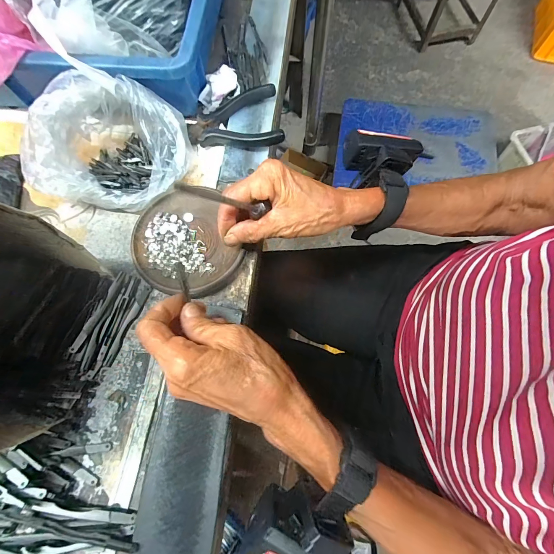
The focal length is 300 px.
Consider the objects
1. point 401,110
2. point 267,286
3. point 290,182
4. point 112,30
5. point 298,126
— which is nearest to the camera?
point 290,182

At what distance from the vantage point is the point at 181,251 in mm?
297

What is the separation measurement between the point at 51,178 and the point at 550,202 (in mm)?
451

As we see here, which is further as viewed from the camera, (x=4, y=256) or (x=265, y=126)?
(x=265, y=126)

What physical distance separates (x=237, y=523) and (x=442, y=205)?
32.38 inches

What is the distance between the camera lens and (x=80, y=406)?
0.862ft

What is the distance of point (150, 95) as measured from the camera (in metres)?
0.310

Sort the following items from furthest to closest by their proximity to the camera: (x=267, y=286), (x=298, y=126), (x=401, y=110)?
(x=298, y=126) > (x=401, y=110) > (x=267, y=286)

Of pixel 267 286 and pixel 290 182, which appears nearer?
pixel 290 182

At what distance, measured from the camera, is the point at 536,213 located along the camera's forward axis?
284 millimetres

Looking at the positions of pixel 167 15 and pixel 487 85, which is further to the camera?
pixel 487 85

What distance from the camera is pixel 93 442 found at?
0.252m

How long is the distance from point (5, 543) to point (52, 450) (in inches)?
2.22

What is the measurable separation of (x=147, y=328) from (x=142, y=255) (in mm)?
129

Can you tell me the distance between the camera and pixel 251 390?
180 mm

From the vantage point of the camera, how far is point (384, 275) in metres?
0.398

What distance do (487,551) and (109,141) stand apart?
19.64 inches

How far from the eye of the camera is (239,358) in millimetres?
185

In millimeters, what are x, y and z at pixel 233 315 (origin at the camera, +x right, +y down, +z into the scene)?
(-39, 35, 273)

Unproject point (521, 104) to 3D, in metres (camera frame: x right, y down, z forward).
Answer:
(0.940, -0.663, 1.155)

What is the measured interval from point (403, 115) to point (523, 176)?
89.8 centimetres

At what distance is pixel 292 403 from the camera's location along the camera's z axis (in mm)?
186

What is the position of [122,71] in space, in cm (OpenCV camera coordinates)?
(-15.0, -19.9, 29.1)
